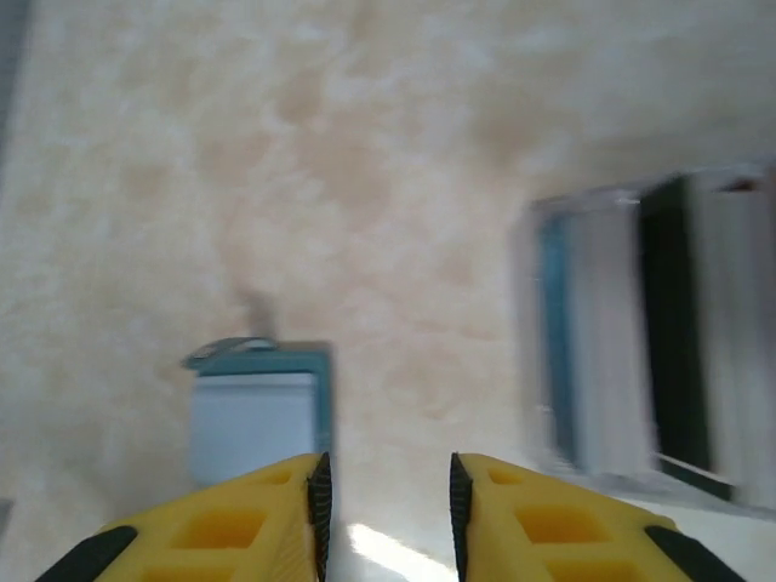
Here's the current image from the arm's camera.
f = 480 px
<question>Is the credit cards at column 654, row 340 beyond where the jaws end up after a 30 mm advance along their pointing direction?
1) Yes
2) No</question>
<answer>1) Yes</answer>
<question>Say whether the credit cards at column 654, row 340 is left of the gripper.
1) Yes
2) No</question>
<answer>2) No</answer>
